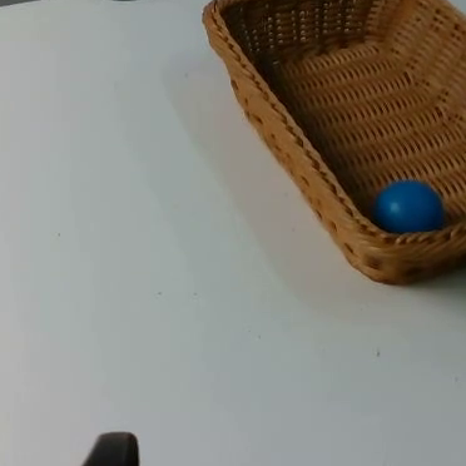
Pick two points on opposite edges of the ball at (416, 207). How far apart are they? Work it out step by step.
Real size ≈ 4.2 cm
Edges: (375, 207), (442, 207)
Apparent size = 442 − 375 = 67 px
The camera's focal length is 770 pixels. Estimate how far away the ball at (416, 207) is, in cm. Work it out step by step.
Depth = focal length × real size ÷ apparent size = 770 × 4.2 ÷ 67 = 48.3 cm
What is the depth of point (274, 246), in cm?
52.3
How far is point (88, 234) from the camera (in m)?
0.532
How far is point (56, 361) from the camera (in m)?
0.461
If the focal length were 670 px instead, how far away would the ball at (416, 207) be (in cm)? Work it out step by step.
Depth = focal length × real size ÷ apparent size = 670 × 4.2 ÷ 67 = 42.0 cm
